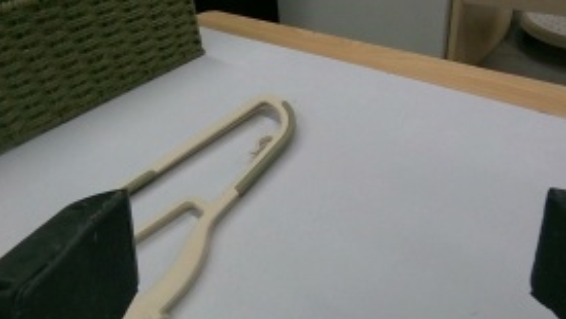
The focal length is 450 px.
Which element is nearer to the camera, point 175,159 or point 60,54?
point 175,159

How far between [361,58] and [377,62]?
2.4cm

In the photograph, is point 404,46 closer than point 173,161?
No

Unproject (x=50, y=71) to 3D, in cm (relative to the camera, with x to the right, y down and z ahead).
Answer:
(-21.9, -8.3, 42.9)

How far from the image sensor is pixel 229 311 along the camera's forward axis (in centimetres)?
25.4

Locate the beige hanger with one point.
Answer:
[208,200]

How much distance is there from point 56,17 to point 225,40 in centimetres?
21.9

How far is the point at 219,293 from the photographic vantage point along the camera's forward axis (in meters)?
0.266

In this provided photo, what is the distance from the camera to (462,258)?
0.866 feet

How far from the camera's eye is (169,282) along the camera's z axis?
27.3 centimetres

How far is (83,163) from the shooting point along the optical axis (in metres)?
0.394

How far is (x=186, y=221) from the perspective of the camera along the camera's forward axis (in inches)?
12.63

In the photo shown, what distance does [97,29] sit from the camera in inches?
17.81

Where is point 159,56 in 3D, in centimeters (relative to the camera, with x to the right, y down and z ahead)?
(-13.9, -11.6, 51.4)

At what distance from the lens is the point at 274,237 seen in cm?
29.7

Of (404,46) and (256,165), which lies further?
(404,46)

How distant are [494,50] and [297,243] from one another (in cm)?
182.3

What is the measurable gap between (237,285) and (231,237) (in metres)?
0.041
